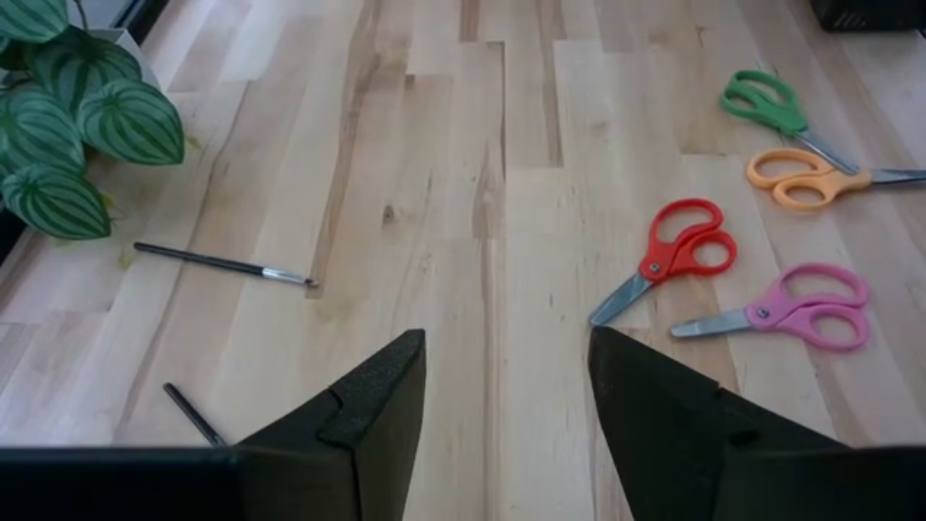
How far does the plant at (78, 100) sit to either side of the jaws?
0.268 meters to the left, roughly.

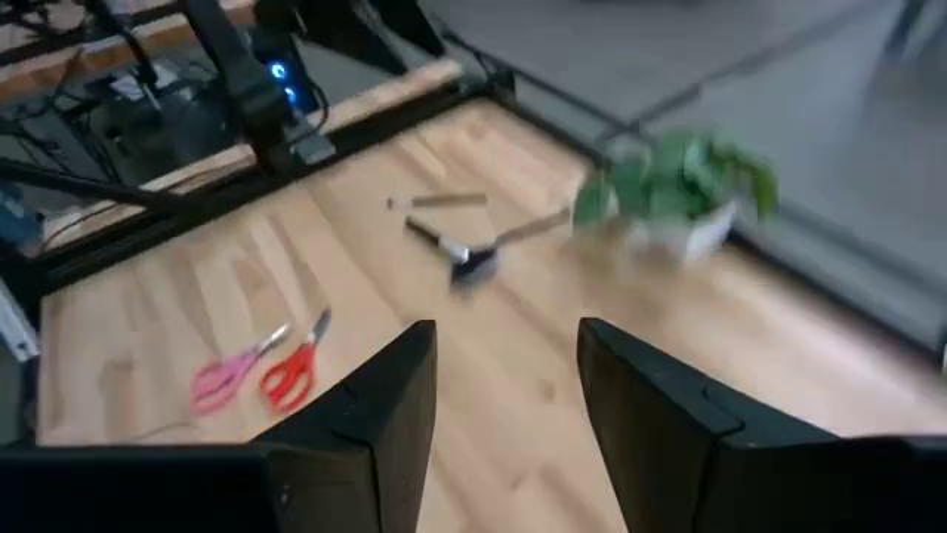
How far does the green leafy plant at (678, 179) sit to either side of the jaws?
0.183 meters to the right, roughly.

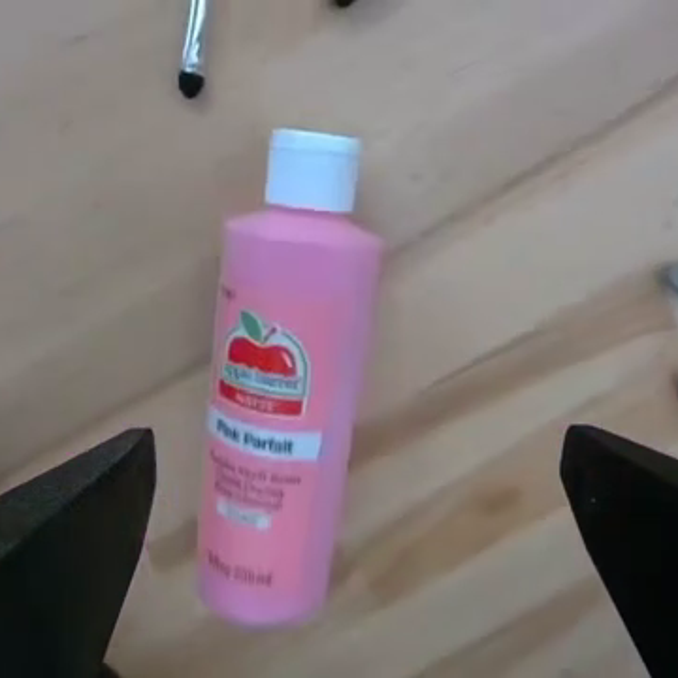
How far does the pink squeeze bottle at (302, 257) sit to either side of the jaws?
0.011 meters to the left, roughly.

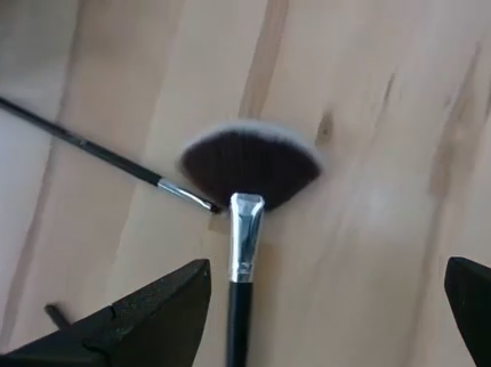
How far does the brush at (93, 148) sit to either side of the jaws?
0.118 meters to the left, roughly.

